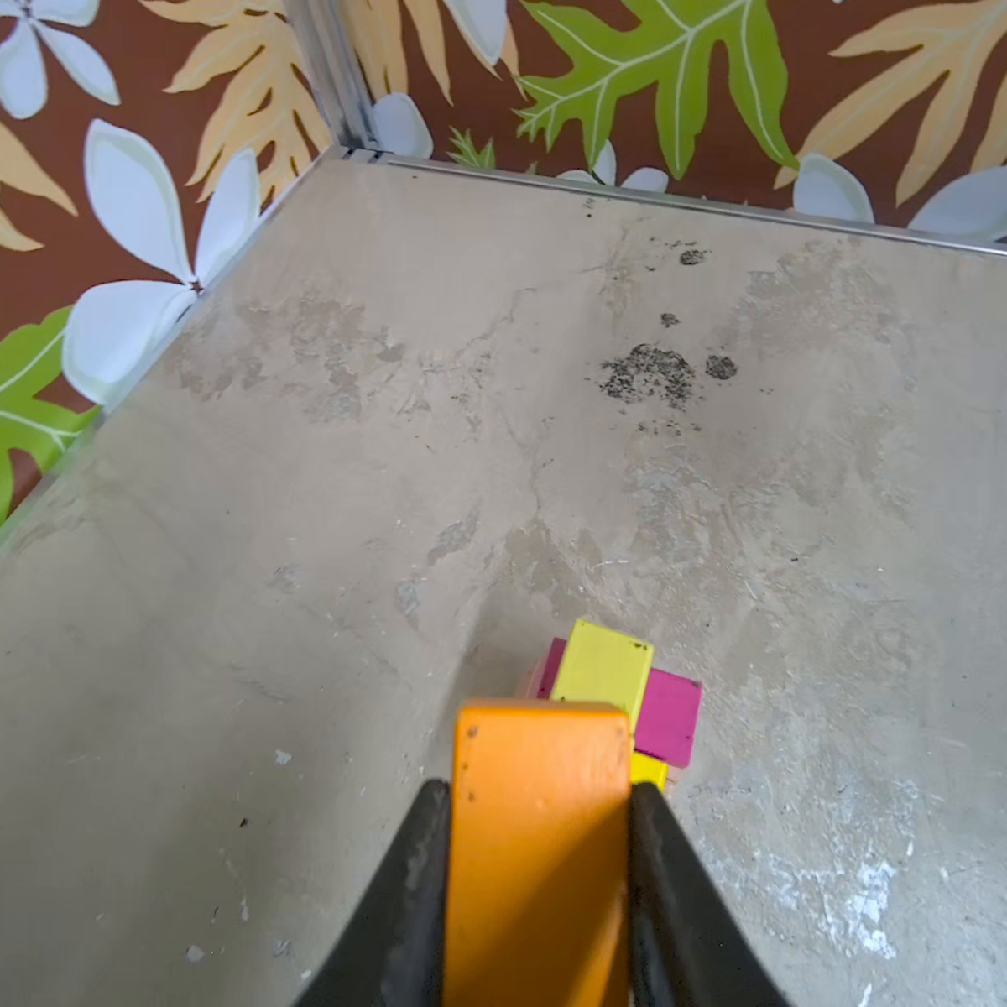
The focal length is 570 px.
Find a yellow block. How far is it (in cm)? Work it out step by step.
Position in the image: (605, 665)
Edges: (562, 659), (645, 687)
Size in pixels = √((645 − 562)² + (687 − 659)²) = 88 px
Real size ≈ 2.9 cm
Depth = focal length × real size ÷ size in pixels = 570 × 2.9 ÷ 88 = 18.8 cm
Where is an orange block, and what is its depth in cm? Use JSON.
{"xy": [538, 946], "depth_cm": 8.4}
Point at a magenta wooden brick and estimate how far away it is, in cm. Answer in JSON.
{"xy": [667, 725], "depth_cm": 21.2}
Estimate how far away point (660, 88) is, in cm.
44.2
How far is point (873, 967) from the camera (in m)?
0.208
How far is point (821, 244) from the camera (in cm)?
39.1
